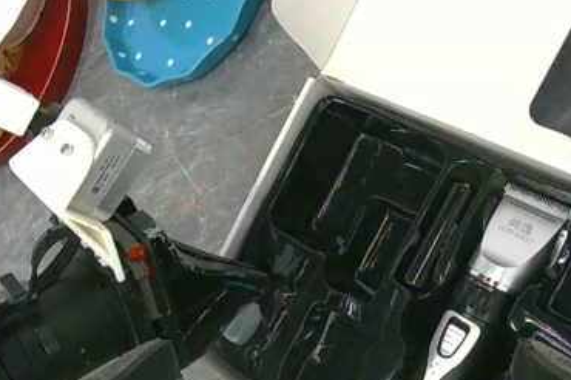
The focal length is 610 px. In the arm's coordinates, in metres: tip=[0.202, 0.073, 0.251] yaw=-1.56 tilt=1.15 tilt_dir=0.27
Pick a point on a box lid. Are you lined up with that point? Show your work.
Box lid: at (437, 3)
Going straight down, the gripper lands at: (554, 378)
Offset right in the picture: about -0.037 m
Offset up in the picture: about 0.221 m
Picture right, in the arm's axes = (cos(yaw), sin(yaw)) = (cos(-1.56), sin(-1.56)) = (0.011, -1.000)
Picture up, in the arm's axes = (-sin(yaw), cos(yaw)) = (1.000, 0.011)
Move = offset right * picture right + offset up * picture up = -0.037 * (0.011, -1.000) + 0.221 * (1.000, 0.011) = (0.221, 0.039) m
New position = tip + move = (0.202, 0.073) + (0.221, 0.039) = (0.423, 0.112) m
Length of the move = sqrt(0.221^2 + 0.039^2) = 0.224 m
Lined up (within 0.02 m)? 0.224 >= 0.02, so no
